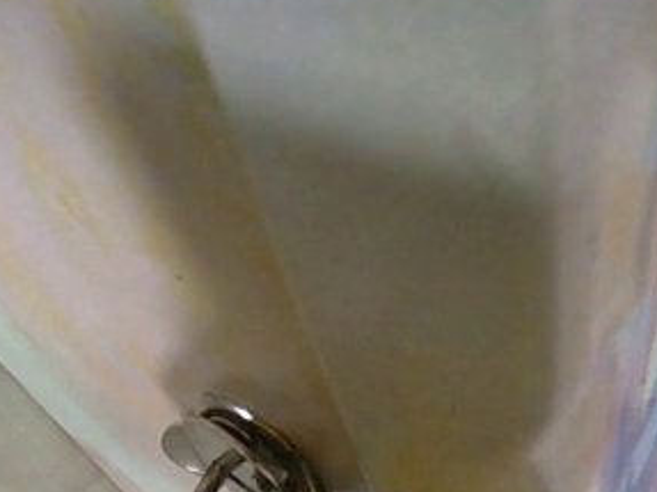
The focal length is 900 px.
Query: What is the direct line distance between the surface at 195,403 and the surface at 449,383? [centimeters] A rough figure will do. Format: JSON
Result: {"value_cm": 4}
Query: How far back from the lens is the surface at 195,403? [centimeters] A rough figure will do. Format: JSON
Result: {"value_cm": 9}
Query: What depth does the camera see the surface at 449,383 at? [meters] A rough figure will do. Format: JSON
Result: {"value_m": 0.06}
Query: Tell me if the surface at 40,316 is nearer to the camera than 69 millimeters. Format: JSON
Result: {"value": false}
